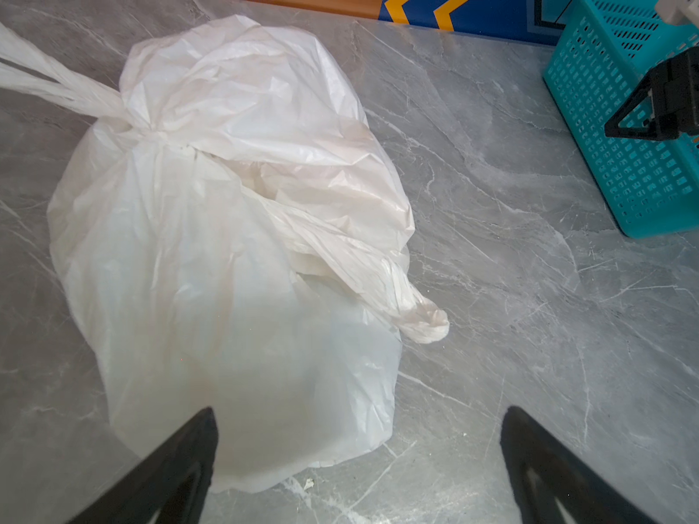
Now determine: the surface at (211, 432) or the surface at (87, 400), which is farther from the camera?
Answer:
the surface at (87, 400)
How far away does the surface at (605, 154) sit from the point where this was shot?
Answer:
roughly 37.3 centimeters
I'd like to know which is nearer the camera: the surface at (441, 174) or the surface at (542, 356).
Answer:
the surface at (542, 356)
